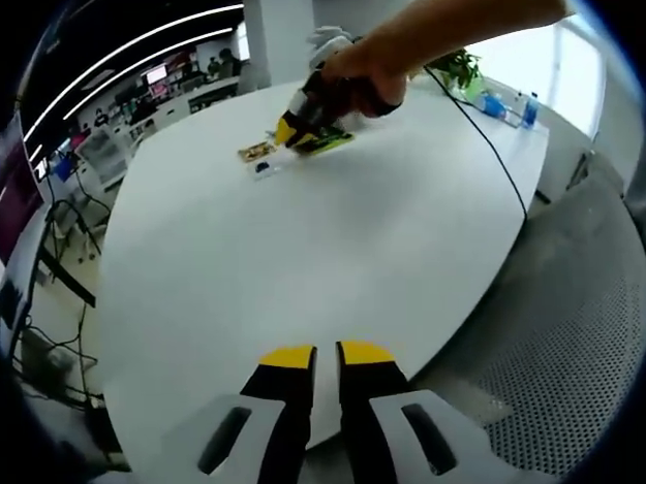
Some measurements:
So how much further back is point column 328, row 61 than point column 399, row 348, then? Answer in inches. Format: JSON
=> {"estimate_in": 1.7}
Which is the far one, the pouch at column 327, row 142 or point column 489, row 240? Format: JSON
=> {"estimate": "pouch at column 327, row 142"}
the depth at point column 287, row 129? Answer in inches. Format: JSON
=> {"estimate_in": 10.7}
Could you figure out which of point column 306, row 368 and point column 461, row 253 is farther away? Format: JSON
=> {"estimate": "point column 461, row 253"}
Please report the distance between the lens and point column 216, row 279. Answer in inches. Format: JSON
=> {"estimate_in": 7.9}
